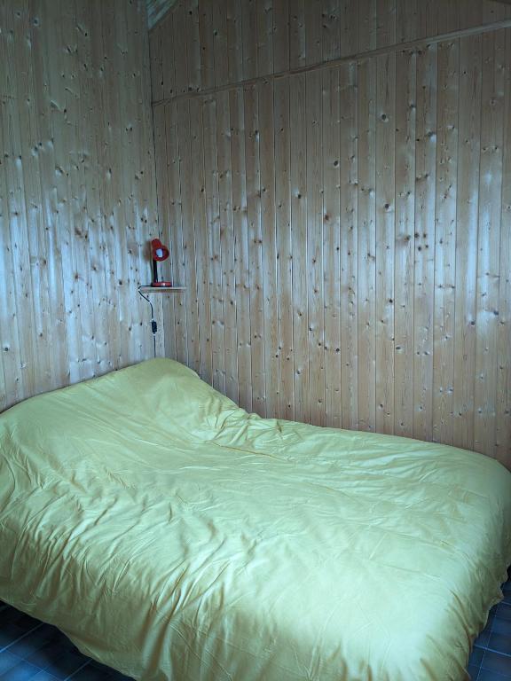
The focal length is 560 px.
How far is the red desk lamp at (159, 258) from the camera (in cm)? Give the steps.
Edges: (158, 238), (161, 288)
Actual size ≈ 30.3 cm
Size in pixels = √((161 − 158)² + (288 − 238)²) = 50 px
Depth = focal length × actual size ÷ size in pixels = 560 × 30.3 ÷ 50 = 339.4 cm
